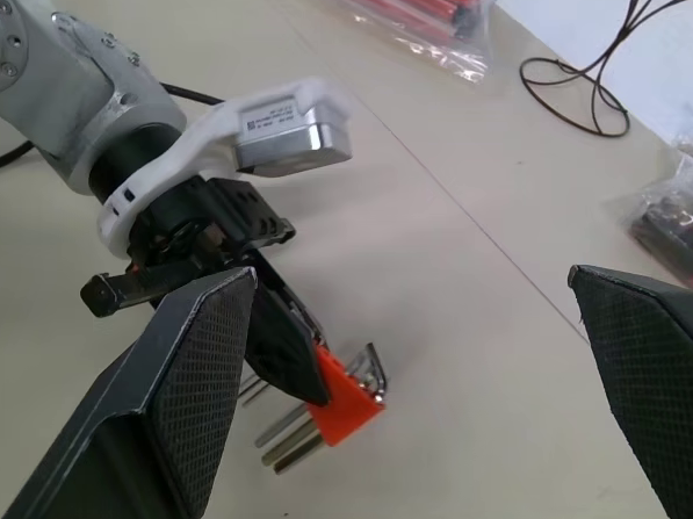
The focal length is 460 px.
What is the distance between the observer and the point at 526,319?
35.4 centimetres

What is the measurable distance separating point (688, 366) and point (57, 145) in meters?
0.219

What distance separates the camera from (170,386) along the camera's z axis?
2.49 inches

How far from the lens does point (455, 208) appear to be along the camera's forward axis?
40.8 cm

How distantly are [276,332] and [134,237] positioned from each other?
72mm

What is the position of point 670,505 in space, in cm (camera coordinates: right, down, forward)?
(5.0, 3.8, 7.0)

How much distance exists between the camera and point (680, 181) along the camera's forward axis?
473mm

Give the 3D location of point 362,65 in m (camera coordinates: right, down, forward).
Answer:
(0.017, -0.205, 0.484)

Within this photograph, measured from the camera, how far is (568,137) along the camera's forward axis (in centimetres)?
53.8

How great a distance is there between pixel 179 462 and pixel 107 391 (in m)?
0.014

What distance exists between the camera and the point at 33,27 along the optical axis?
0.548 ft

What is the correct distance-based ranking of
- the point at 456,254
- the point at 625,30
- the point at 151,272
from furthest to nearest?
the point at 625,30 → the point at 456,254 → the point at 151,272

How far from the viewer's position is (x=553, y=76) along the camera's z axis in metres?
0.612

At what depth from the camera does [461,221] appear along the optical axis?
0.401m

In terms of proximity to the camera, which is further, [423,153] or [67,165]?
[423,153]

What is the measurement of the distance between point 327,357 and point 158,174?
0.098 meters

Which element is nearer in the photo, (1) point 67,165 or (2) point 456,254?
(1) point 67,165

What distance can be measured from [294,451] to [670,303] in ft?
0.603

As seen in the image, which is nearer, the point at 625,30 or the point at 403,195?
the point at 403,195

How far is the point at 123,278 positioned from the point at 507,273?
0.307 meters

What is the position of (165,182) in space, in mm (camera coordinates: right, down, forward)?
(-71, -30, 179)

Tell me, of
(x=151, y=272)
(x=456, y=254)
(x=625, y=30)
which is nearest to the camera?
(x=151, y=272)

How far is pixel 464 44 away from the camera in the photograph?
556mm
